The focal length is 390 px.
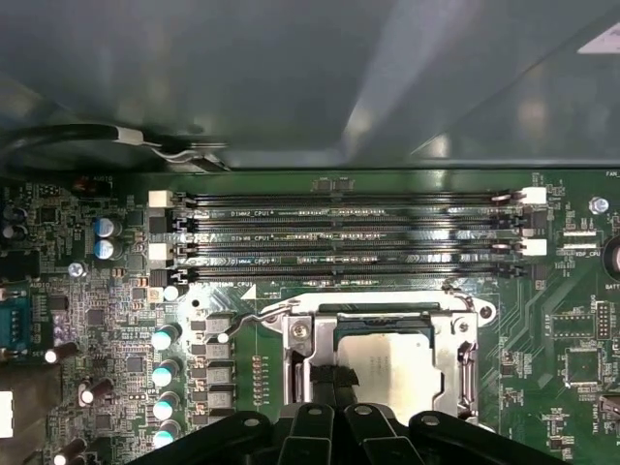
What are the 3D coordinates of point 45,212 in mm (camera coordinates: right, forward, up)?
(-115, 165, 11)

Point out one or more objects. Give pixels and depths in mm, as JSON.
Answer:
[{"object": "metal-framed socket", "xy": [300, 334], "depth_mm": 164}, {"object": "cpu", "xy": [387, 373], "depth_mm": 162}]

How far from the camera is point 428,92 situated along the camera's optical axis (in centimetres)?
8.6

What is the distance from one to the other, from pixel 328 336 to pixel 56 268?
122 millimetres

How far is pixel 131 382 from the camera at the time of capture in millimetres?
167

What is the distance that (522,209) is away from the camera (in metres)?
0.158

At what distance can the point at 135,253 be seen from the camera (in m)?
0.167

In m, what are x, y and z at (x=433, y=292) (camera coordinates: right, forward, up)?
(0.055, 0.169, -0.024)

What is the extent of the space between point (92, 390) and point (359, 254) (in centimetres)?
12.5

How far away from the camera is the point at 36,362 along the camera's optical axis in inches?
6.36

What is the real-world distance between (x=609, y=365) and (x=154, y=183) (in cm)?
22.1

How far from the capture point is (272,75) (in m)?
0.085

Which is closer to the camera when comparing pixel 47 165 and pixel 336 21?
pixel 336 21

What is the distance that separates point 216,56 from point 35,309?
15.0 cm

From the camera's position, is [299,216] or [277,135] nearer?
[277,135]

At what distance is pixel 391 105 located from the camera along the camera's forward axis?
0.314ft

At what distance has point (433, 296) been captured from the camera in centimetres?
16.8

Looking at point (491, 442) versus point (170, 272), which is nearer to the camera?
point (491, 442)
